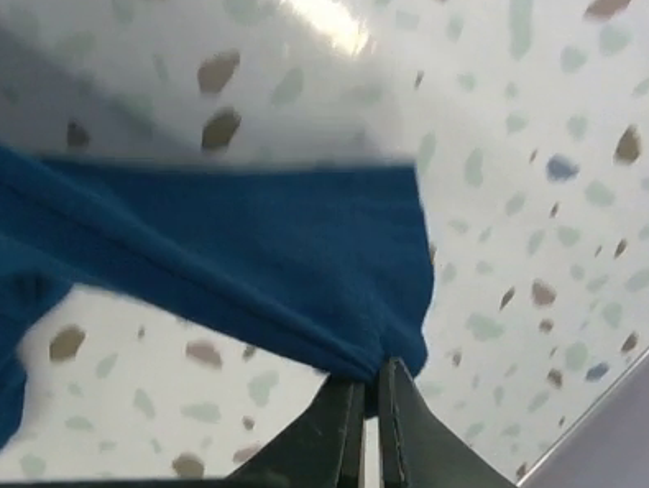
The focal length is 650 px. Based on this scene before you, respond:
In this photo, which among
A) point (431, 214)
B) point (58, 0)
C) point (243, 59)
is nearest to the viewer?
point (58, 0)

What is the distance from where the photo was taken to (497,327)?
0.35m

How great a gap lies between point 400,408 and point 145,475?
275 mm

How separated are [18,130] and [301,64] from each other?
0.11m

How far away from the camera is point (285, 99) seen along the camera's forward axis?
0.27 m

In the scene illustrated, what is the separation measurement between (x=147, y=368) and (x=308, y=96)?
14.9cm

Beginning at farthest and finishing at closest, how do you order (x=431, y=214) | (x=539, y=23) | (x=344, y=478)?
(x=431, y=214) > (x=539, y=23) > (x=344, y=478)

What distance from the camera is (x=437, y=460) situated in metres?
0.08

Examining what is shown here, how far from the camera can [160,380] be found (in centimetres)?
31.6

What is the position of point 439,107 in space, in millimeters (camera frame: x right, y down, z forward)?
(52, -61, 289)

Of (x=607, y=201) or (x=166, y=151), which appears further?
(x=607, y=201)

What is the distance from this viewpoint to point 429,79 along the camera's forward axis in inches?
11.12

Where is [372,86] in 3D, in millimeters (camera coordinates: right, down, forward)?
(21, -67, 278)

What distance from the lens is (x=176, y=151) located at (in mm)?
272

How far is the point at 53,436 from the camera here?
31.6 centimetres

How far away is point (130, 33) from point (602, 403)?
0.35 meters

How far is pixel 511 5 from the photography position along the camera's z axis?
0.908 feet

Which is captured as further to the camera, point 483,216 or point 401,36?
point 483,216

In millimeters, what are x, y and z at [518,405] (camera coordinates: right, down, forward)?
(119, 99, 384)

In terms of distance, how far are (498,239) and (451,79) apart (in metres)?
0.09

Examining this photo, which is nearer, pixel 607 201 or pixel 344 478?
pixel 344 478

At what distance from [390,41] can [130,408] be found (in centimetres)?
21.0

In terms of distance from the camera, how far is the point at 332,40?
26.6 centimetres
